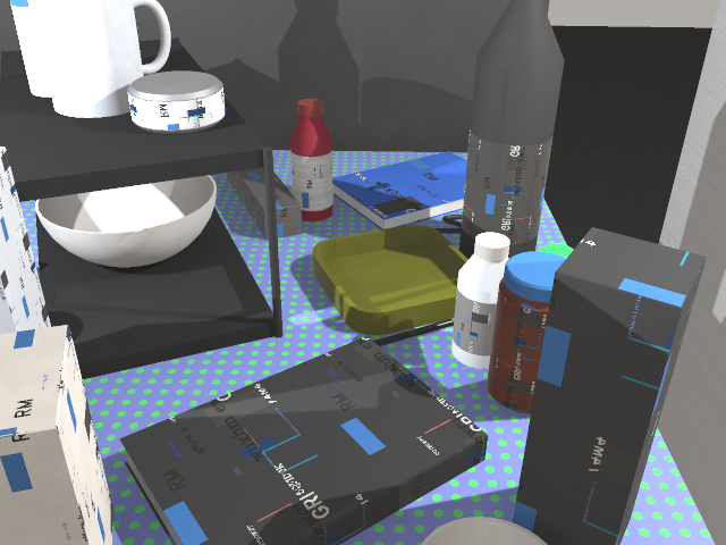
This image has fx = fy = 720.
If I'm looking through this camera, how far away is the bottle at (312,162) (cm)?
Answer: 88.5
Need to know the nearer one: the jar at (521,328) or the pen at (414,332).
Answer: jar
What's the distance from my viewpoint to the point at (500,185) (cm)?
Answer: 76.0
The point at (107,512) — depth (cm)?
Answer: 49.3
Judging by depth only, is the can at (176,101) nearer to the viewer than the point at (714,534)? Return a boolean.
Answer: true
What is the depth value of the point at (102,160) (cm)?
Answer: 58.5
